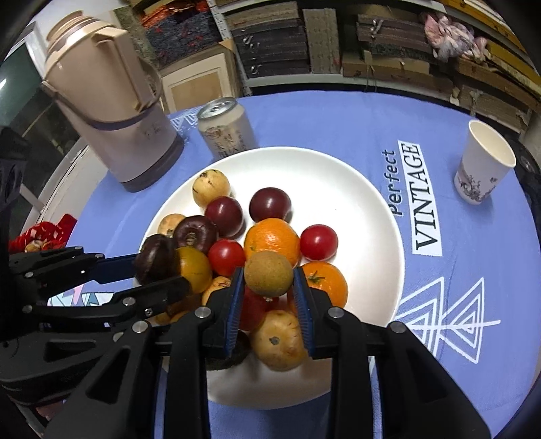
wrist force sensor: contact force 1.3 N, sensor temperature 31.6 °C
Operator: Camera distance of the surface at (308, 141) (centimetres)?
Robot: 27.0
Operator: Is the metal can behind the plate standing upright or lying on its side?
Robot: The can is standing upright.
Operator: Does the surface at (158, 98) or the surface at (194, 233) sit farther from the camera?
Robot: surface at (158, 98)
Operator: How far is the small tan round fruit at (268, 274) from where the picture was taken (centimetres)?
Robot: 10.6
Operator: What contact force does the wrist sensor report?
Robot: 1.3 N
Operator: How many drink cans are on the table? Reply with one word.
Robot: One
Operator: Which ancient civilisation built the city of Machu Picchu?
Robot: The Inca
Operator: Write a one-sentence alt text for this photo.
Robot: A black robotic gripper holds a small round item above a white plate of colourful fruits and vegetables on a blue tablecloth.
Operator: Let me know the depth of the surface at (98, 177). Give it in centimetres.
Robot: 95.1
